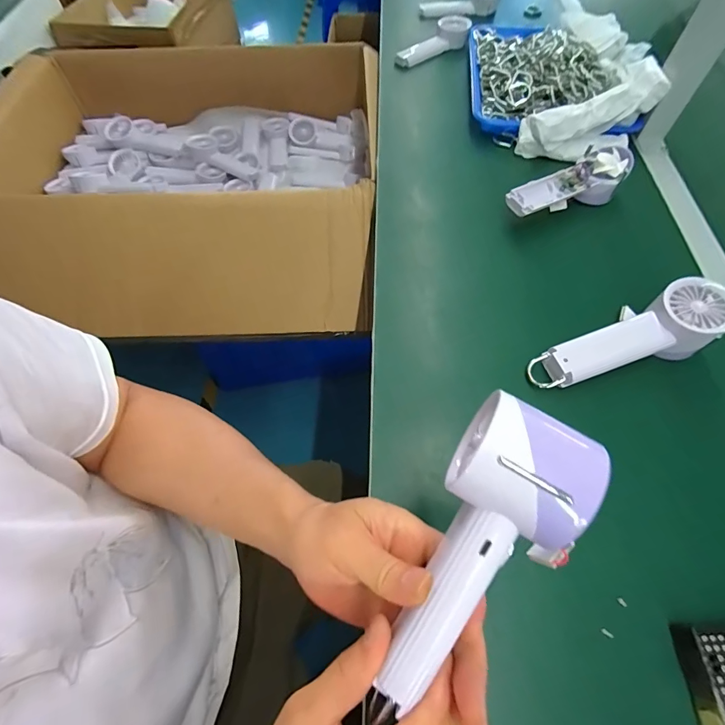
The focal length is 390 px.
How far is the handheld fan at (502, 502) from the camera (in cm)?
20.9
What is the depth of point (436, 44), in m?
0.713
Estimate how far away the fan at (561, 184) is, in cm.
50.9
